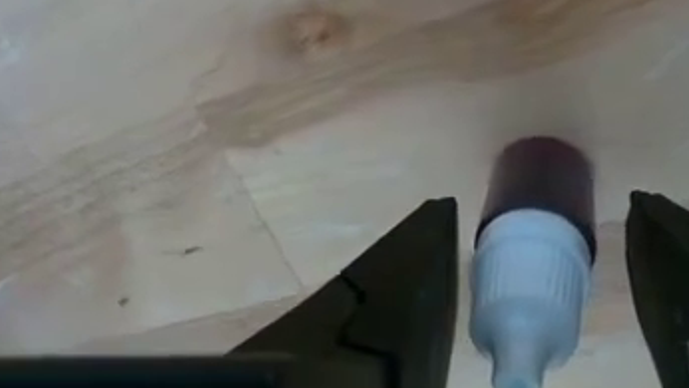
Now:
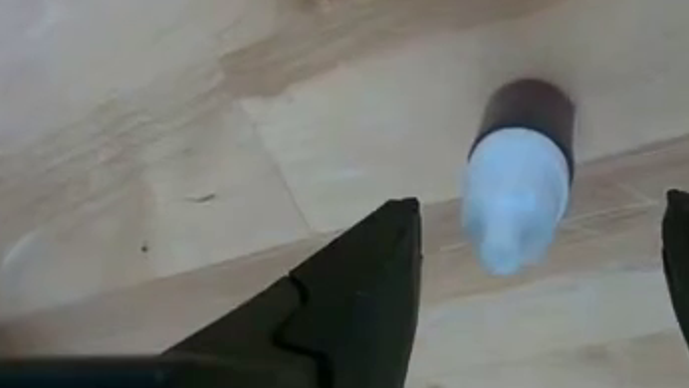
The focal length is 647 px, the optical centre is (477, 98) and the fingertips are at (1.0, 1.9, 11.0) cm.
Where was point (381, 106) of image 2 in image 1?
[378, 161]
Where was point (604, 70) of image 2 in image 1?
[629, 128]
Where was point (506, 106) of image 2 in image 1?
[517, 169]
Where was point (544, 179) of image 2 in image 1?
[563, 274]
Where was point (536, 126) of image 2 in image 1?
[553, 206]
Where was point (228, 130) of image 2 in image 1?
[210, 182]
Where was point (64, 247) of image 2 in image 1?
[39, 296]
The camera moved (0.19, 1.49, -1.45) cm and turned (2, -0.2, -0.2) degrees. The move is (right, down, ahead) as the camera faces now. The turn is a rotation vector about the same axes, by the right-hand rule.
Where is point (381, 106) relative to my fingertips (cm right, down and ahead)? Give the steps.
Match in image 1: (378, 161)
Lens distortion: small
Without the rotation = (378, 161) rotated by (-2, 0.2, 0.2) degrees = (380, 184)
Parallax in y = 184 - 106 = 78 px
Pixels from centre = 184 - 98 = 86 px
Depth = (focal length * move down - pixels from centre * move ahead) / parallax = (647 * 1.49 - 86 * (-1.45)) / 78 = (964.03 - (-124.7)) / 78 = 1088.73 / 78 = 14.0 cm
Right of the camera = (x - centre x) * depth / focal length = (381 - 477) * 14.0 / 647 = -2.1 cm
Down from the camera = (y - centre y) * depth / focal length = (106 - 98) * 14.0 / 647 = 0.2 cm
Offset = (right, down, depth) - fingertips = (-2.1, 0.2, 14.0) - (1.0, 1.9, 11.0) = (-3.1, -1.7, 3.0) cm
Would the fingertips close on that exact spot? no
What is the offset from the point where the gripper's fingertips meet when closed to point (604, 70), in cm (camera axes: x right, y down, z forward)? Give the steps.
Match in image 1: (629, 128)
Lens distortion: small
Without the rotation = (629, 128) rotated by (-2, 0.2, 0.2) degrees = (632, 151)
Parallax in y = 151 - 70 = 81 px
Pixels from centre = 151 - 98 = 53 px
Depth = (focal length * move down - pixels from centre * move ahead) / parallax = (647 * 1.49 - 53 * (-1.45)) / 81 = (964.03 - (-76.85)) / 81 = 1040.88 / 81 = 12.9 cm
Right of the camera = (x - centre x) * depth / focal length = (604 - 477) * 12.9 / 647 = 2.5 cm
Down from the camera = (y - centre y) * depth / focal length = (70 - 98) * 12.9 / 647 = -0.6 cm
Offset = (right, down, depth) - fingertips = (2.5, -0.6, 12.9) - (1.0, 1.9, 11.0) = (1.5, -2.5, 1.9) cm
Would the fingertips close on that exact spot? no
